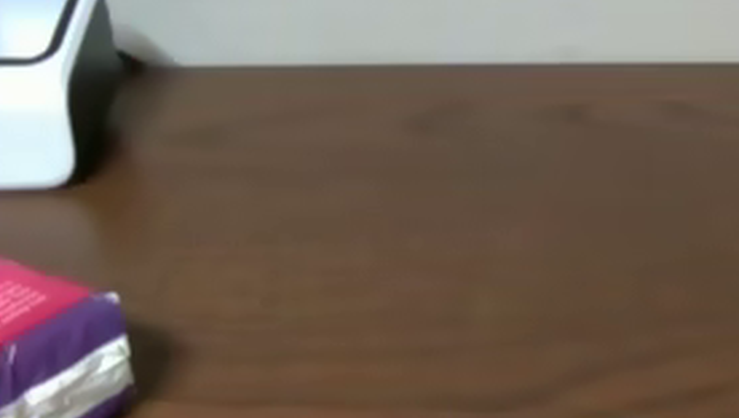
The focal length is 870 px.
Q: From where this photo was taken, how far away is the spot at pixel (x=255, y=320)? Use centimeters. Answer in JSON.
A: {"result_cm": 38.4}
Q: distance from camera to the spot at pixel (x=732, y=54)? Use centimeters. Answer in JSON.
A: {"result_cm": 57.4}
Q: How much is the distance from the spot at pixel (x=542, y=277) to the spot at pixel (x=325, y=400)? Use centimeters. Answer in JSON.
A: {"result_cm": 11.8}
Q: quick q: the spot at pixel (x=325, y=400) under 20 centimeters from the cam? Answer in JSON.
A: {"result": false}
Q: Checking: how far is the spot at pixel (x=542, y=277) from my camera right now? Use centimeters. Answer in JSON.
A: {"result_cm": 39.4}
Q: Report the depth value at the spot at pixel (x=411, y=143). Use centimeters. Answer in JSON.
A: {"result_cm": 51.0}
